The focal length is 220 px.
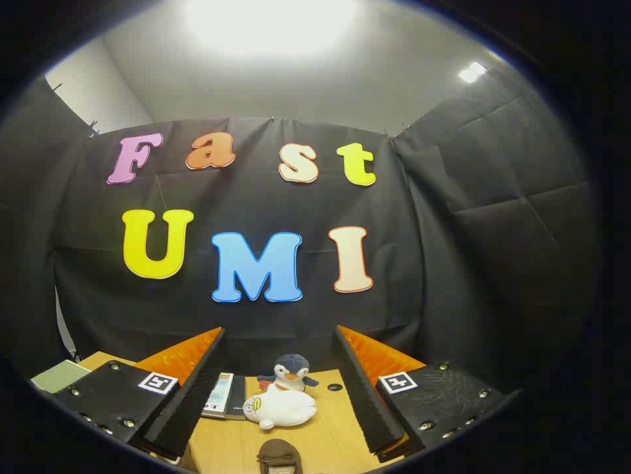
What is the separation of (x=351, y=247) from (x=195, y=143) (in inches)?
37.37

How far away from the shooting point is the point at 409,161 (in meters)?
0.968

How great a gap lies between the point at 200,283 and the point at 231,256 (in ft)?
0.571

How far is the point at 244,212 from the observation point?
83.9cm

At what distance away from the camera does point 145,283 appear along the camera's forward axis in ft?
2.165

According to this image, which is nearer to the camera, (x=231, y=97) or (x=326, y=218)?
(x=326, y=218)

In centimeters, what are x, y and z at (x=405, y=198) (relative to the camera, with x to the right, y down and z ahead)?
(43.6, -21.2, 96.6)

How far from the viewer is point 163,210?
0.755 m

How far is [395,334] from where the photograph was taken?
0.801m

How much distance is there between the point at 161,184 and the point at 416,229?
1197mm

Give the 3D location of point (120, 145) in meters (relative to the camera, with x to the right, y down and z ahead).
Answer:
(-1.087, -0.641, 0.748)

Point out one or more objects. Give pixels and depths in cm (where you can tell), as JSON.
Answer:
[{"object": "white plush toy", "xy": [280, 408]}, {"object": "wooden table", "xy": [224, 447]}, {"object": "plush penguin", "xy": [290, 372], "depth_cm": 47.1}]

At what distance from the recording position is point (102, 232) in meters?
0.635

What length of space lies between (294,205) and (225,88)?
1.604 m

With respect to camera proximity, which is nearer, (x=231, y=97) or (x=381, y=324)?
(x=381, y=324)

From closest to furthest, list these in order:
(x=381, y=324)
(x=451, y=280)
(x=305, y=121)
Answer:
(x=451, y=280) < (x=381, y=324) < (x=305, y=121)

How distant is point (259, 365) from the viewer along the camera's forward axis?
69.6cm

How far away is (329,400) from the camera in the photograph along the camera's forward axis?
19.75 inches
